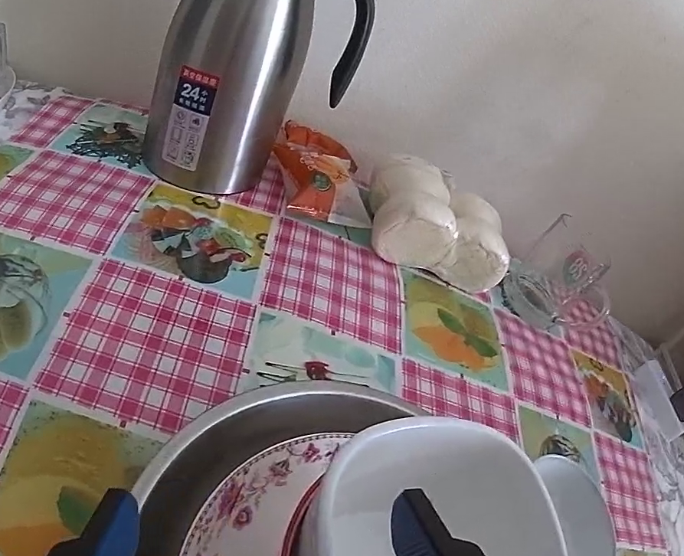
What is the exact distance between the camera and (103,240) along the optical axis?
1.092ft

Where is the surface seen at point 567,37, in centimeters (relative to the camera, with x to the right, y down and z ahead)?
(27.8, -30.0, 46.8)

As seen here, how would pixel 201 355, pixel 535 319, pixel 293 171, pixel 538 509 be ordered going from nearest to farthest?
pixel 538 509, pixel 201 355, pixel 293 171, pixel 535 319

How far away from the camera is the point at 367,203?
486 mm

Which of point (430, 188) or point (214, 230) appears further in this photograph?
point (430, 188)

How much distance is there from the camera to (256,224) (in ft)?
1.398

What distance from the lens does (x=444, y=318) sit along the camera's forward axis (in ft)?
1.444

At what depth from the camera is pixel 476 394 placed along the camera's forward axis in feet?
1.281

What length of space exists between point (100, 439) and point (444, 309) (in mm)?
331

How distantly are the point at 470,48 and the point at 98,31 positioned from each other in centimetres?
43.5

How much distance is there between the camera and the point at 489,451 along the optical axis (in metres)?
0.175

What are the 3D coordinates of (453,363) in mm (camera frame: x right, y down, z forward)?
(100, 72, 403)

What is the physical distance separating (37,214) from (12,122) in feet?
0.596

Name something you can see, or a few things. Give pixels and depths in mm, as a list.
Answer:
- steel thermos jug [249,57]: 357 mm
- white squarish bowl [456,501]: 176 mm
- separate round white bowl [578,501]: 301 mm
- metal pan [180,462]: 185 mm
- orange packet [310,171]: 448 mm

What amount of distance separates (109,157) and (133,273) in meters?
0.170

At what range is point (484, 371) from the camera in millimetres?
415

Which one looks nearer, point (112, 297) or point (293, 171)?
point (112, 297)

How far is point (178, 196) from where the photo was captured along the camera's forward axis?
41.3 cm
